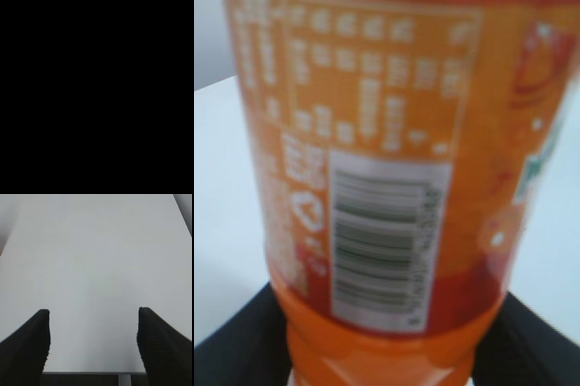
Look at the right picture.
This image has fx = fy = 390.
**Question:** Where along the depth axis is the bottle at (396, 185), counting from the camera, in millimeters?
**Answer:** Approx. 51 millimeters.

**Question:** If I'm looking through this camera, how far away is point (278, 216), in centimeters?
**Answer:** Approx. 6.7 centimeters.

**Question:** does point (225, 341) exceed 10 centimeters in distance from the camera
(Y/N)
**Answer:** N.

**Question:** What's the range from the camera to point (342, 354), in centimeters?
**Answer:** Approx. 7.2 centimeters.

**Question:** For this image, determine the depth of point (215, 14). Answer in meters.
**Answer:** Approx. 0.489 meters.

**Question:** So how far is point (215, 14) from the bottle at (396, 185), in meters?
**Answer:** Approx. 0.538 meters.

